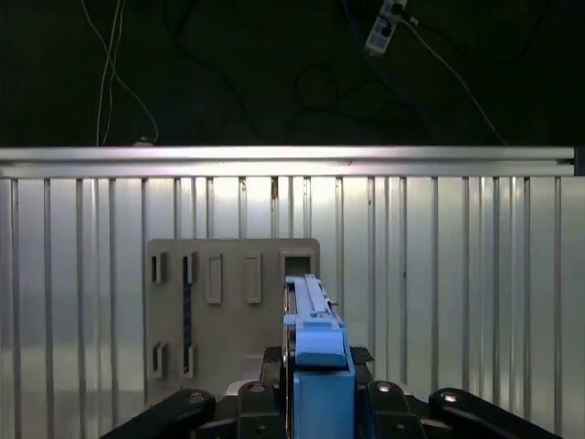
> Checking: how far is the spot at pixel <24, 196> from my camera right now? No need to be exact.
17 inches
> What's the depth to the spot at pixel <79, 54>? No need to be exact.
50 inches
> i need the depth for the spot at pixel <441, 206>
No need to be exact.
18 inches
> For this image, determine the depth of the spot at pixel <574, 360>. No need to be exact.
18 inches
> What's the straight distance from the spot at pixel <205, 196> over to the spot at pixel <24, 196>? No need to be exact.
9 inches
